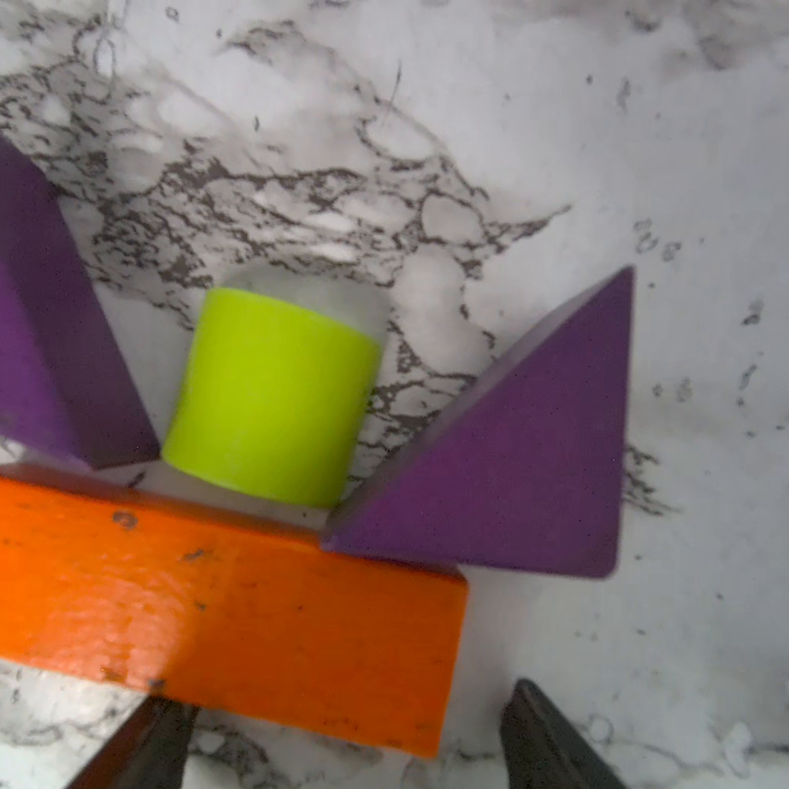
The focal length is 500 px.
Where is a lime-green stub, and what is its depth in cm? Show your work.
Pixel: (270, 395)
Opposite edges: (245, 492), (299, 307)
Size in the image = √((299 − 245)² + (492 − 307)²) = 193 px
True size ≈ 3.0 cm
Distance from the camera = focal length × true size ÷ size in the image = 500 × 3.0 ÷ 193 = 7.8 cm
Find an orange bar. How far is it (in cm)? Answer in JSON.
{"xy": [193, 610], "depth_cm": 8.3}
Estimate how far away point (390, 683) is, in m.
0.084
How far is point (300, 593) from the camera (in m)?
0.084
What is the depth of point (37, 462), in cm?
9.9
